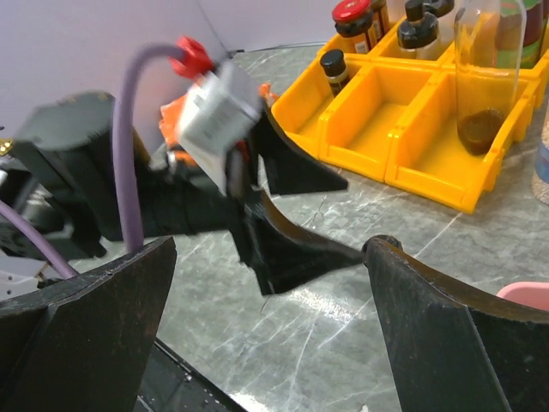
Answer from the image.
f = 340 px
gripper lateral delta to the yellow plastic compartment tray at x=401, y=150:
right by 164 millimetres
remaining stroke from the gripper tips to the yellow plastic compartment tray at x=401, y=150:
266 millimetres
